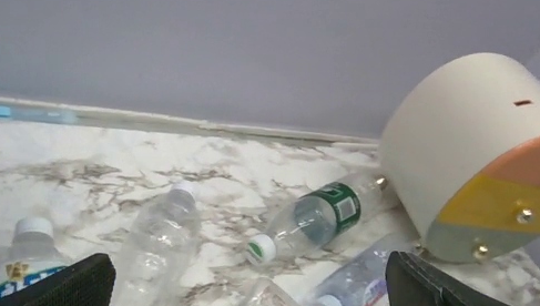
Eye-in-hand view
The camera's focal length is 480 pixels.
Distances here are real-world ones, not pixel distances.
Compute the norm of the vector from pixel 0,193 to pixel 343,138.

53.3 centimetres

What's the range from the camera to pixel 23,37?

52.4 centimetres

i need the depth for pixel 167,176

57.5 centimetres

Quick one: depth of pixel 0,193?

46.0 centimetres

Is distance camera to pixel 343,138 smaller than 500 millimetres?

nope

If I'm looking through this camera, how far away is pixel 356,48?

70.6 centimetres

